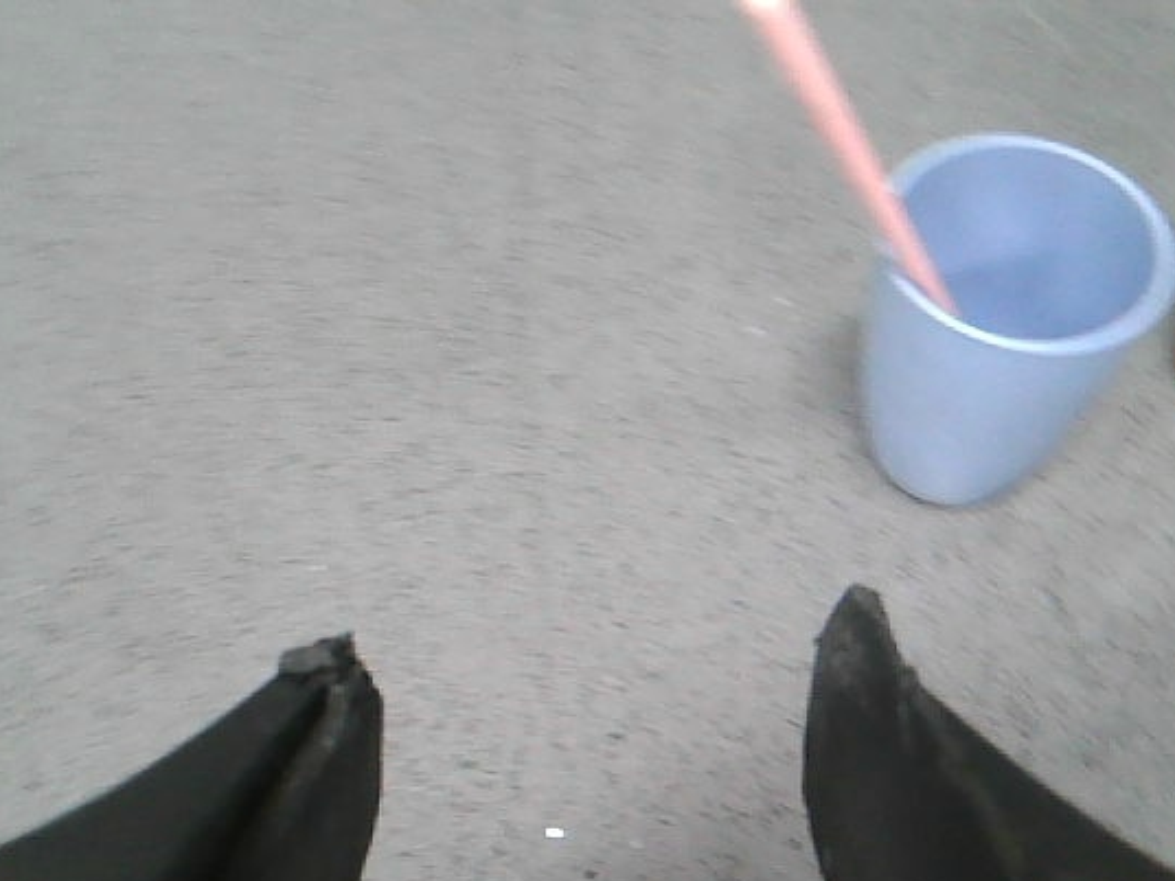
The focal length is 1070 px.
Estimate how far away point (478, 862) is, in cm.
31.9
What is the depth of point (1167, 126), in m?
0.468
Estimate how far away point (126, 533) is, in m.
0.383
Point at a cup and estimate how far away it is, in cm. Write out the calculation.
Location: (1057, 257)
Opposite edges: (985, 499), (1052, 143)
Size in the image = √((1052 − 985)² + (499 − 143)²) = 362 px
Physical size ≈ 11.3 cm
Distance from the camera = focal length × physical size / size in the image = 1070 × 11.3 / 362 = 33.4 cm
